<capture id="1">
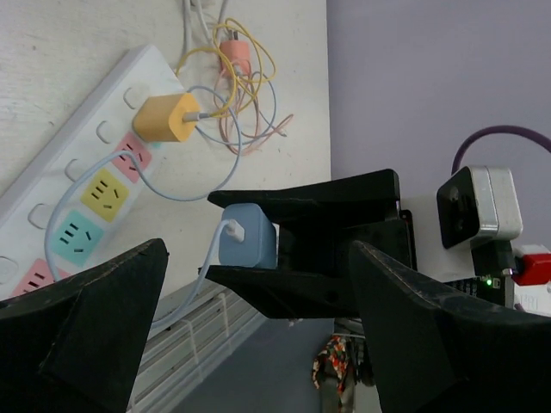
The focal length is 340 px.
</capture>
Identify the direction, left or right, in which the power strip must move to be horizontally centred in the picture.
right
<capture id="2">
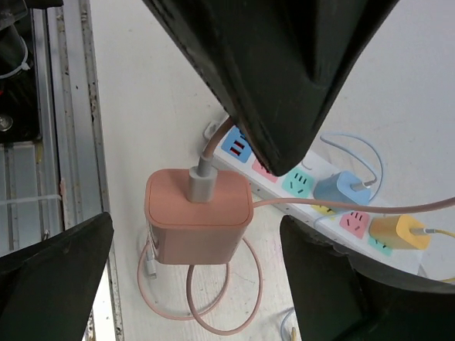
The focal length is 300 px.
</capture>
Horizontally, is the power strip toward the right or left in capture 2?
right
